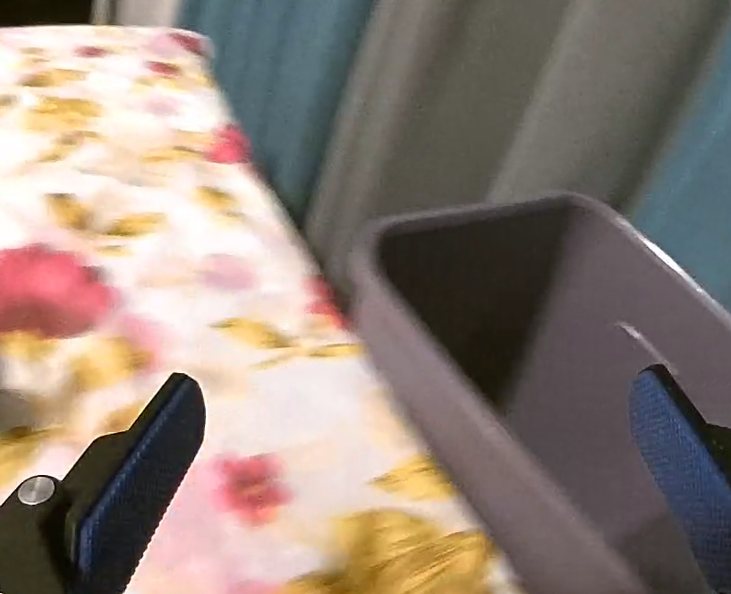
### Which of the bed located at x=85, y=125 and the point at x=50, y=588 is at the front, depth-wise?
The nearer one is the point at x=50, y=588.

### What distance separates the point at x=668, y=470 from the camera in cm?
Roughly 8.9 centimeters from the viewpoint.

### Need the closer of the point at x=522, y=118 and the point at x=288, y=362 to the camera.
The point at x=288, y=362, it seems.

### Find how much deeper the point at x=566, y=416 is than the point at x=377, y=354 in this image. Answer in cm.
Close to 18.0 centimeters.

